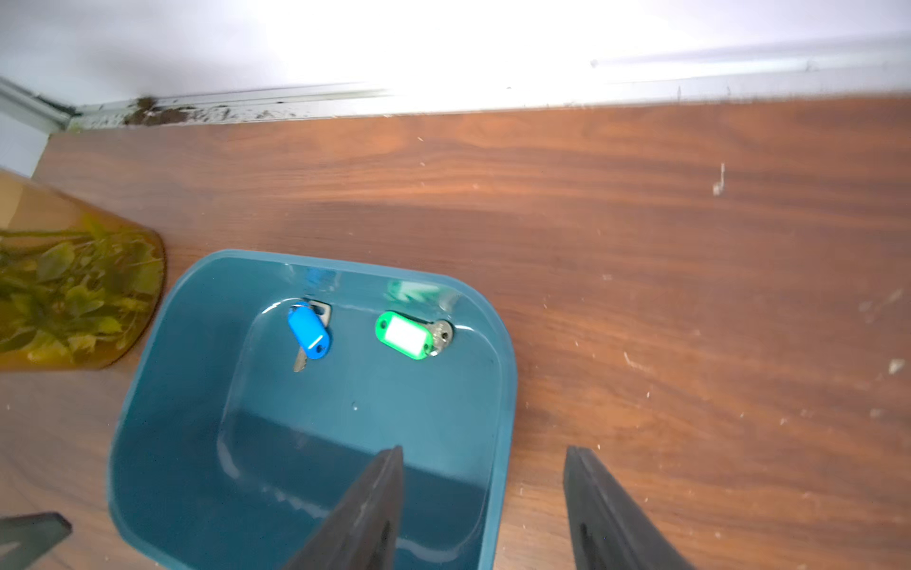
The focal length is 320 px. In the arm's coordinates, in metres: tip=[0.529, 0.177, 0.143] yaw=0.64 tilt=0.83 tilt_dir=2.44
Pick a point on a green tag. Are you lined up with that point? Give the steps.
Green tag: at (403, 333)
Where the gripper would land, going straight down: (499, 446)
Gap right in the image ≈ -0.074 m
Gap up in the image ≈ 0.061 m
Image right, in the arm's axes = (cos(yaw), sin(yaw)) = (cos(0.64), sin(0.64)) = (0.802, 0.597)
Image up, in the arm's axes = (-sin(yaw), cos(yaw)) = (-0.597, 0.802)
Move = gap right · image right + gap up · image up = -0.074 · (0.802, 0.597) + 0.061 · (-0.597, 0.802) = (-0.096, 0.005) m
Target = tip + move = (0.529, 0.177) + (-0.096, 0.005) = (0.433, 0.182) m
Distance to move = √((-0.096)² + 0.005²) = 0.096 m
Lined up (within 0.02 m)? 0.096 ≥ 0.02, so no
